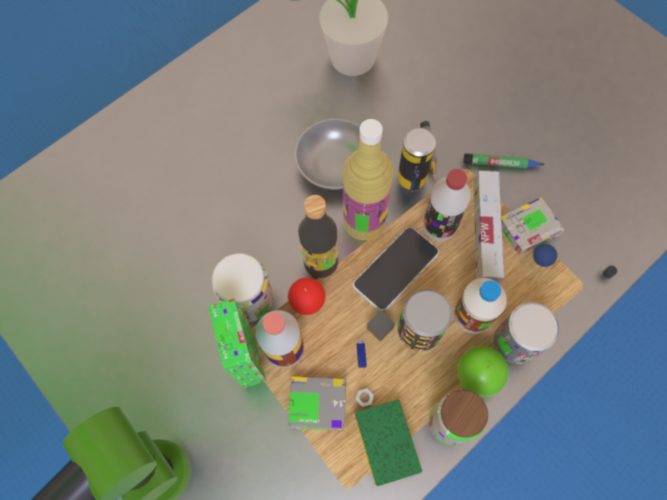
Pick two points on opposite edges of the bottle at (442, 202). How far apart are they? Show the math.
True span ≈ 5.9 cm
Edges: (429, 198), (465, 210)
Apparent span = √((465 - 429)² + (210 - 198)²) = 38 px
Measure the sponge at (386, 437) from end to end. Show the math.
True span ≈ 11.0 cm
Edges: (377, 406), (399, 479)
Apparent span = √((399 - 377)² + (479 - 406)²) = 76 px
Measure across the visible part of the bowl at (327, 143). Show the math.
True span ≈ 13.2 cm
Edges: (313, 183), (337, 119)
Apparent span = √((337 - 313)² + (183 - 119)²) = 68 px
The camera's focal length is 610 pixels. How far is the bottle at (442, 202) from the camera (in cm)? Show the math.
Depth = focal length × true span / apparent span = 610 × 5.9 / 38 = 94.7 cm
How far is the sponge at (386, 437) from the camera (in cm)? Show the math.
Depth = focal length × true span / apparent span = 610 × 11.0 / 76 = 88.3 cm
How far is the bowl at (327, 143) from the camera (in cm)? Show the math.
Depth = focal length × true span / apparent span = 610 × 13.2 / 68 = 118.4 cm
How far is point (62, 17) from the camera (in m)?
2.189
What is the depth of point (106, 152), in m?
1.156
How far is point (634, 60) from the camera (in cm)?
121.0
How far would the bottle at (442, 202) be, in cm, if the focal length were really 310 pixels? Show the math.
Depth = focal length × true span / apparent span = 310 × 5.9 / 38 = 48.1 cm
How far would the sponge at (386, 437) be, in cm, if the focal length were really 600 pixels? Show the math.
Depth = focal length × true span / apparent span = 600 × 11.0 / 76 = 86.8 cm
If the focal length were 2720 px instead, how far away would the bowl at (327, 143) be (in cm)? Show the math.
Depth = focal length × true span / apparent span = 2720 × 13.2 / 68 = 528.0 cm
